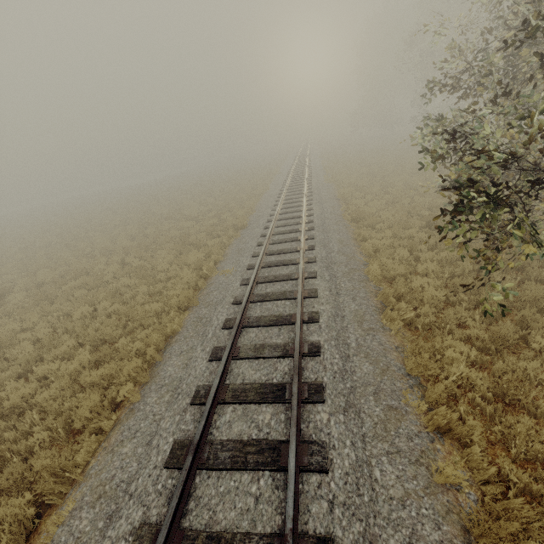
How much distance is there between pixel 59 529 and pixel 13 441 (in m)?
3.00

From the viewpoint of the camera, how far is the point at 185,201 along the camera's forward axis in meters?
26.2

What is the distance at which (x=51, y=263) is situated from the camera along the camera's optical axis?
16547 millimetres

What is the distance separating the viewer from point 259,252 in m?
11.0

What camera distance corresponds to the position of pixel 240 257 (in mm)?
11422

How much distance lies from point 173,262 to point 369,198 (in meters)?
11.5

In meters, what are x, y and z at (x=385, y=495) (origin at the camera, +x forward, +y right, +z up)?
(3.54, 1.48, -2.91)

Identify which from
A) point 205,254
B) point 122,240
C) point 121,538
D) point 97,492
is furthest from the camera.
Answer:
point 122,240

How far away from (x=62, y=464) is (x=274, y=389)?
4.03 metres

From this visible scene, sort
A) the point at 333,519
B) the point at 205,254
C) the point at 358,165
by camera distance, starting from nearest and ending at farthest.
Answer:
the point at 333,519 → the point at 205,254 → the point at 358,165

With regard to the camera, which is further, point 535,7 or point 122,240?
point 122,240

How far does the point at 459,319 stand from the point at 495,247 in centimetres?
243

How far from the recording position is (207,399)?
492cm

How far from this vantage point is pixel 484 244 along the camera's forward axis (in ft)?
15.8

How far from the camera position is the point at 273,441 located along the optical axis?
4.21 meters

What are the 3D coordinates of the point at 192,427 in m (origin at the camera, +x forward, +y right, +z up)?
(4.73, -1.38, -2.71)

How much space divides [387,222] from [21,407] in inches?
540

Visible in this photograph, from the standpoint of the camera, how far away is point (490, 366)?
5.49m

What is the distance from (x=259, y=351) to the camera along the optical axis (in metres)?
6.00

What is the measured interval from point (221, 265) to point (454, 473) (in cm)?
933

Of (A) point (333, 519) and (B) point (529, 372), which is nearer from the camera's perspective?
(A) point (333, 519)

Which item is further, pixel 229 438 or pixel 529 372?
pixel 529 372
